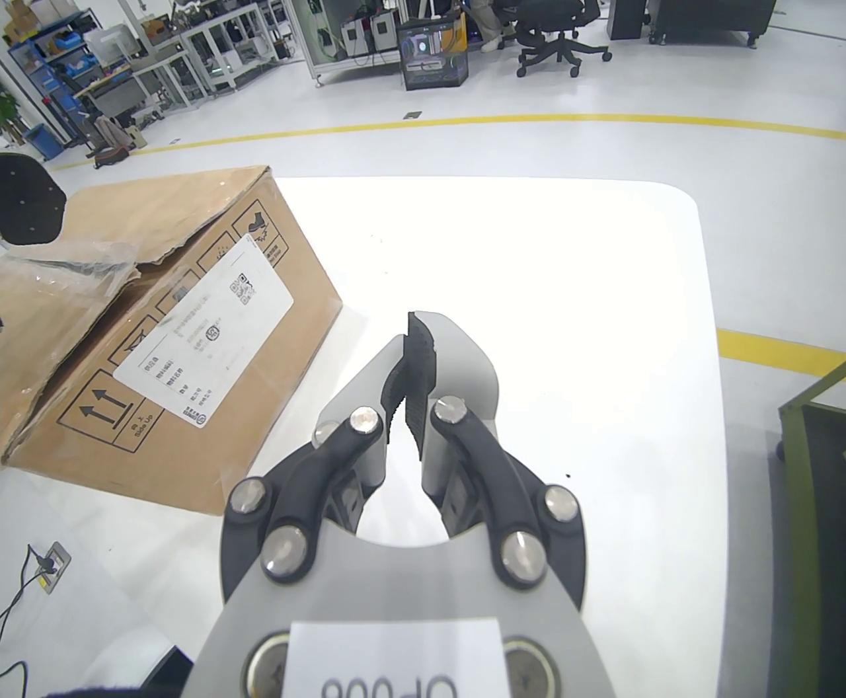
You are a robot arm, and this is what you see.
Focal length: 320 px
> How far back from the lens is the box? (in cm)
approximately 20.0 cm
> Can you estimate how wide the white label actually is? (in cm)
approximately 7.0 cm
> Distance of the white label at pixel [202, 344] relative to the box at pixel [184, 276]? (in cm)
approximately 4.8 cm
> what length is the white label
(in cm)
approximately 12.7 cm
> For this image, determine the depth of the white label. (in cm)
approximately 21.8 cm
